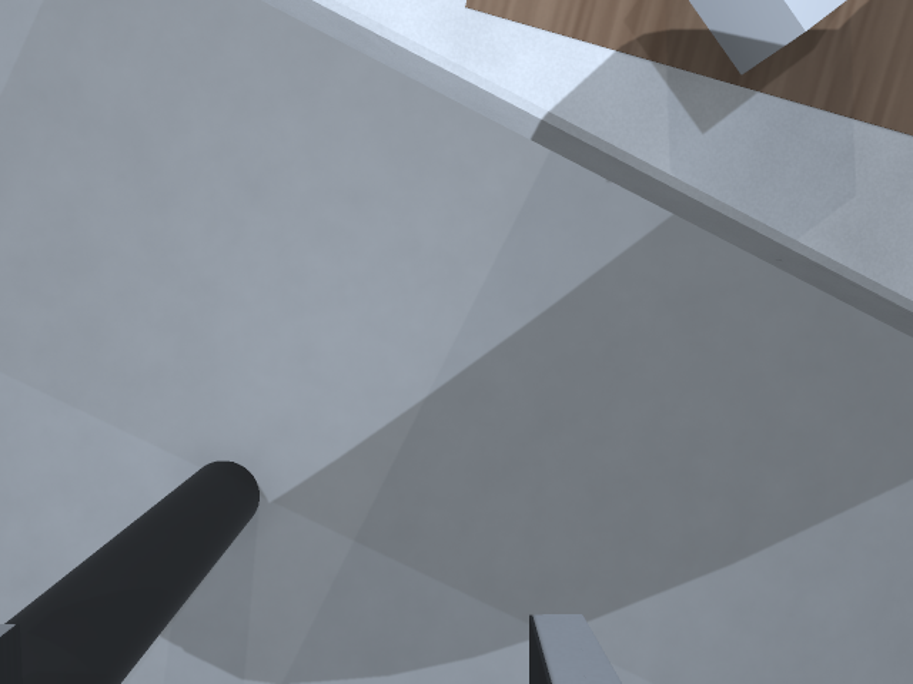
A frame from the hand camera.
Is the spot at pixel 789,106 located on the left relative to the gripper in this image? Nope.
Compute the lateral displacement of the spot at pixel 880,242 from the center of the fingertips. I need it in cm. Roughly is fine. 14cm to the right, more or less.
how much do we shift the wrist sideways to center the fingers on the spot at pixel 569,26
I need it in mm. Roughly 59mm to the right for the spot at pixel 569,26.
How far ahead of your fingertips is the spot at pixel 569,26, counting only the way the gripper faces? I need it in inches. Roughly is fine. About 2in along the axis.
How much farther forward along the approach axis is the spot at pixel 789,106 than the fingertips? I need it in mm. 54mm from the fingertips.
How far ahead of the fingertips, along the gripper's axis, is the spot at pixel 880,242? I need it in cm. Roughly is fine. The spot at pixel 880,242 is 5cm ahead.
